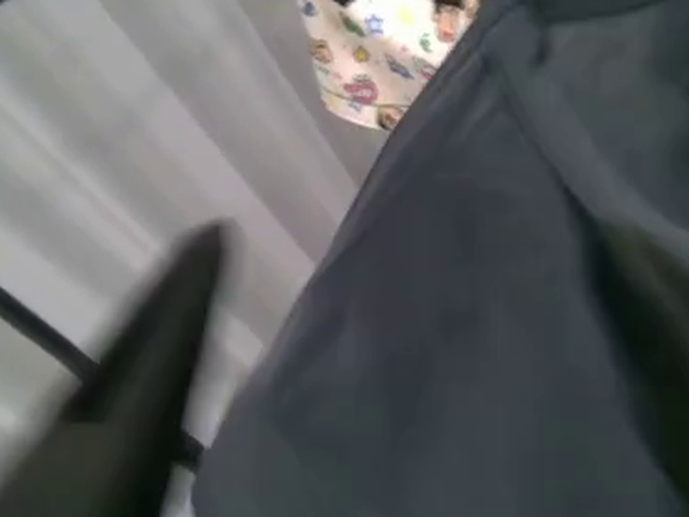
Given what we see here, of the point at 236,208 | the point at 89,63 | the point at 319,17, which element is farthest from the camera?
the point at 236,208

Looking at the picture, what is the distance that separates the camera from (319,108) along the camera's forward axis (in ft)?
4.634

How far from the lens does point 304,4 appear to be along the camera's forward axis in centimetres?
79.8

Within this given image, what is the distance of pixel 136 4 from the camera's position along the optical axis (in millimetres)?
1096

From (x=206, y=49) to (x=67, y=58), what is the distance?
0.263m

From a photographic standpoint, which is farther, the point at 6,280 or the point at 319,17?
the point at 6,280

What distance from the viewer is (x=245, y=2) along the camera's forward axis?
3.969 ft

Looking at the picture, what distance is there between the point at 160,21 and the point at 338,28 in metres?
0.479

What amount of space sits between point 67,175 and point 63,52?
0.221 meters

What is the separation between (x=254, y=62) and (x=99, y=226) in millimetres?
465

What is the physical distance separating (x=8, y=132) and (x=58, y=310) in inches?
14.25

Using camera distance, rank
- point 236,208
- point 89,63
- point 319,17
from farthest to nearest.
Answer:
1. point 236,208
2. point 89,63
3. point 319,17

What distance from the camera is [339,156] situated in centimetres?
148.8

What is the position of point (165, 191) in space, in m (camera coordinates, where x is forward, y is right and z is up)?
(1.273, -0.375, 0.140)

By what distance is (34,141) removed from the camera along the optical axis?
1083 mm

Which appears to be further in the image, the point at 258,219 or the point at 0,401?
the point at 258,219

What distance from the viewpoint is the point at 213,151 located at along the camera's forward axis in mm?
1287

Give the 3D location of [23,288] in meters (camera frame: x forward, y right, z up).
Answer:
(1.160, -0.613, -0.057)

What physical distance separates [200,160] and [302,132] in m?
0.255

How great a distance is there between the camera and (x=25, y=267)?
1.151 meters

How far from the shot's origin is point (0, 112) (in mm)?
1036

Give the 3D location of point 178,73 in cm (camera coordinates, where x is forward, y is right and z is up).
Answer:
(119.0, -32.6, 36.5)
